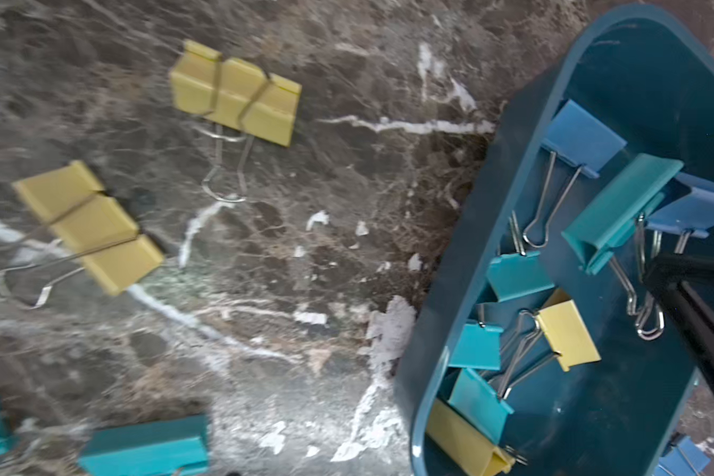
grip width for the yellow clip at (x=558, y=319):
26 millimetres
the teal clip at (x=147, y=452) vs the yellow clip at (x=558, y=319) closest:
the teal clip
depth of the dark teal storage box at (x=594, y=420):
235 millimetres
the yellow clip at (x=558, y=319) long side:
46 millimetres
